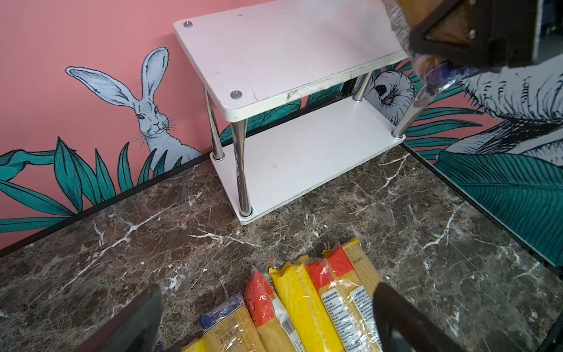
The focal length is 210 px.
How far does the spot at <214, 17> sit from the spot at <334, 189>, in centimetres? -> 44.4 cm
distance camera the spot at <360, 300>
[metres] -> 0.410 m
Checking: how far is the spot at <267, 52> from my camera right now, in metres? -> 0.267 m
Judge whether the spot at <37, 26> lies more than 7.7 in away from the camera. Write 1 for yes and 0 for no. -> 1
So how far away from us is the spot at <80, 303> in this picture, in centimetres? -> 39.7 cm
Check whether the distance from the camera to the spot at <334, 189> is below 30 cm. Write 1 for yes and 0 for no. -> 0
